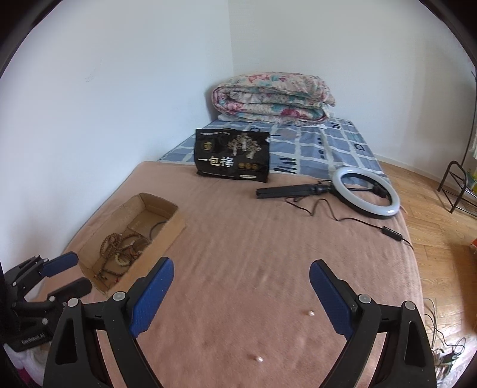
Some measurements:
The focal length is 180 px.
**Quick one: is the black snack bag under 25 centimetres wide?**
yes

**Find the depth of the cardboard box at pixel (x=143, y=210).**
47.6 centimetres

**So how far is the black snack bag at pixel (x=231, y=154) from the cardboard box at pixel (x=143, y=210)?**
30.8 centimetres

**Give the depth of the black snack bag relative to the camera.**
53.1 centimetres

